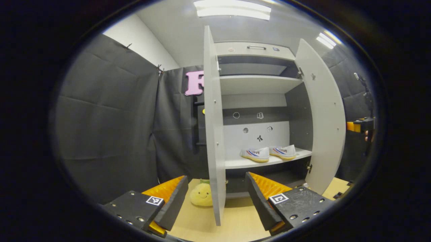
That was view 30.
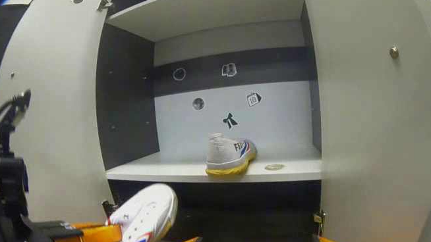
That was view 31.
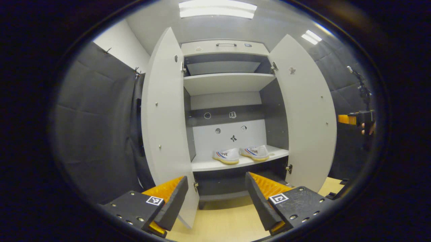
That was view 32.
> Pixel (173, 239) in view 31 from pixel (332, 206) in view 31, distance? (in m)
About 0.357 m
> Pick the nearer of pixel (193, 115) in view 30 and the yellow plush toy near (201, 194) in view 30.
The yellow plush toy near (201, 194) in view 30
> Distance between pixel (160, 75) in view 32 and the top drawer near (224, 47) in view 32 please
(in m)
About 0.495 m
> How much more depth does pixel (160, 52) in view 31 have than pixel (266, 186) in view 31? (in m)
About 0.099 m
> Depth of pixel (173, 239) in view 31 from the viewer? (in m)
About 0.402 m
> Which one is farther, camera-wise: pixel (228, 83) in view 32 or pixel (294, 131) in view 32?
Pixel (228, 83) in view 32
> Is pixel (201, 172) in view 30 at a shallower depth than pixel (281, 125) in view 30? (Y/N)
N
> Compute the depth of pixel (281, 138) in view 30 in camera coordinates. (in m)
About 0.723 m
